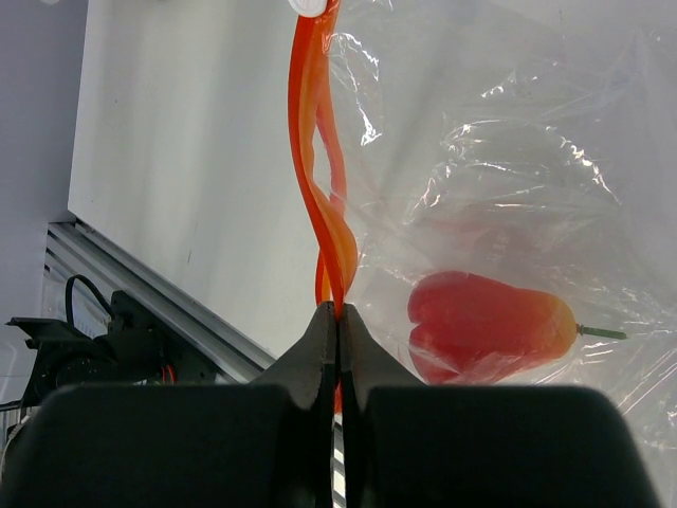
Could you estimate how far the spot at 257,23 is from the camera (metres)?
0.373
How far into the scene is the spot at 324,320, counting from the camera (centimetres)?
12.5
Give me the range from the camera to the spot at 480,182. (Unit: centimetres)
27.6
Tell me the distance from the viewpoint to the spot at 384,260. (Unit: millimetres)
321
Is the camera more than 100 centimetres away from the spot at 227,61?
No.
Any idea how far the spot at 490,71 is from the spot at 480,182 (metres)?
0.072
